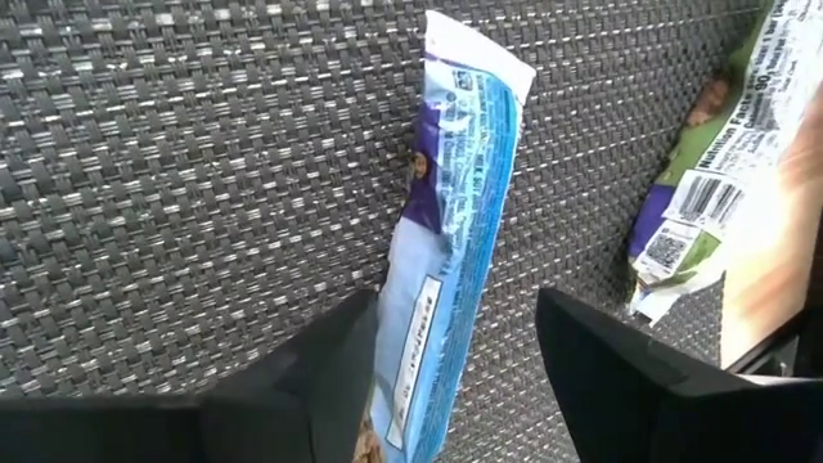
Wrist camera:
Give the pixel coordinates of the long light-blue wrapped granola bar.
Answer: (453, 245)
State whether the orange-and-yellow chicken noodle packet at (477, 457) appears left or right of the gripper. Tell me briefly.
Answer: I can't see the orange-and-yellow chicken noodle packet here.
Where in the image do you see the white-and-green wrapped bar, and how far from the camera (in millimetres)?
Answer: (727, 169), 146 mm
